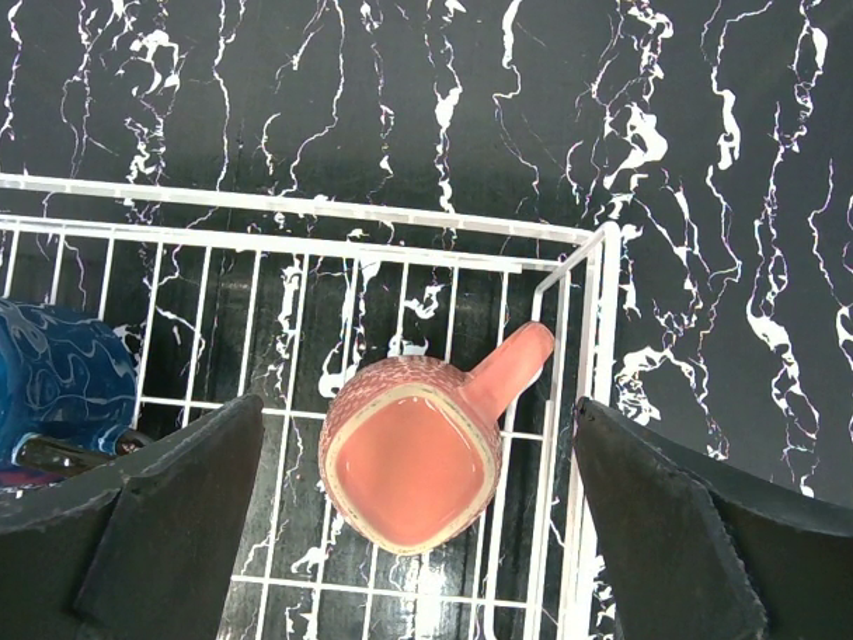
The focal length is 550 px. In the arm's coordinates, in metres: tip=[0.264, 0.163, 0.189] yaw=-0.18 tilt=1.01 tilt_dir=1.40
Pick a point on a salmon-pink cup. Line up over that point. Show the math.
Salmon-pink cup: pixel (413, 452)
Going straight down, the gripper lands at: (418, 415)
Gap right in the picture: about -0.001 m
Gap up in the picture: about -0.011 m
Picture right, in the arm's axes = (cos(yaw), sin(yaw)) = (cos(-0.18), sin(-0.18)) = (0.984, -0.179)
Picture up, in the arm's axes = (-sin(yaw), cos(yaw)) = (0.179, 0.984)
Move = gap right * picture right + gap up * picture up = -0.001 * (0.984, -0.179) + (-0.011) * (0.179, 0.984) = (-0.003, -0.011) m
Goal = tip + move = (0.264, 0.163) + (-0.003, -0.011) = (0.261, 0.152) m
Length of the move = sqrt((-0.003)^2 + (-0.011)^2) = 0.011 m
Lined up before the move (within 0.02 m)? 0.011 < 0.02, so yes
